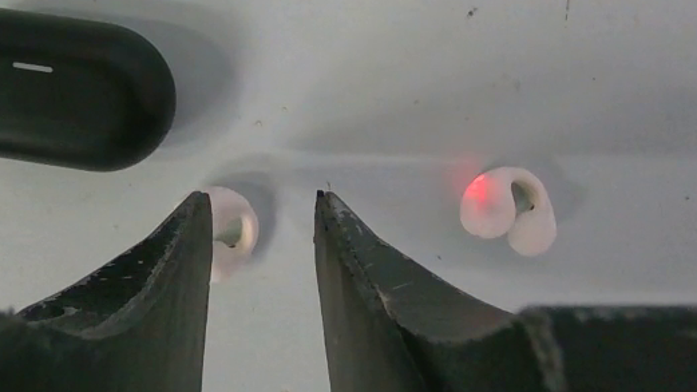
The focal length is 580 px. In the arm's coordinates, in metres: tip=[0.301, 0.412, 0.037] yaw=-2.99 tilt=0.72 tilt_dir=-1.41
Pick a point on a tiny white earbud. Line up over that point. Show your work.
Tiny white earbud: at (233, 214)
Spot straight below the gripper: (263, 184)
Error right in the picture ~ -0.009 m
Error up in the picture ~ -0.008 m
Picture right, in the arm's axes = (cos(yaw), sin(yaw)) = (cos(-2.99), sin(-2.99)) = (-0.989, -0.151)
Picture up, in the arm's axes = (-sin(yaw), cos(yaw)) = (0.151, -0.989)
Move = error right * picture right + error up * picture up = -0.009 * (-0.989, -0.151) + (-0.008) * (0.151, -0.989) = (0.008, 0.009) m
Goal = tip + move = (0.301, 0.412) + (0.008, 0.009) = (0.309, 0.421) m
Distance to move = sqrt(0.008**2 + 0.009**2) = 0.012 m
Lined up before moving (within 0.02 m)? 0.012 < 0.02, so yes
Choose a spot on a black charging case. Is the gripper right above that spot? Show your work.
Black charging case: at (48, 88)
Spot straight below the gripper: (263, 184)
Error right in the picture ~ -0.053 m
Error up in the picture ~ 0.030 m
Picture right, in the arm's axes = (cos(yaw), sin(yaw)) = (cos(-2.99), sin(-2.99)) = (-0.989, -0.151)
Picture up, in the arm's axes = (-sin(yaw), cos(yaw)) = (0.151, -0.989)
Move = error right * picture right + error up * picture up = -0.053 * (-0.989, -0.151) + 0.030 * (0.151, -0.989) = (0.057, -0.022) m
Goal = tip + move = (0.301, 0.412) + (0.057, -0.022) = (0.358, 0.390) m
Distance to move = sqrt(0.057**2 + (-0.022)**2) = 0.061 m
Lined up (within 0.02 m)? 0.061 >= 0.02, so no
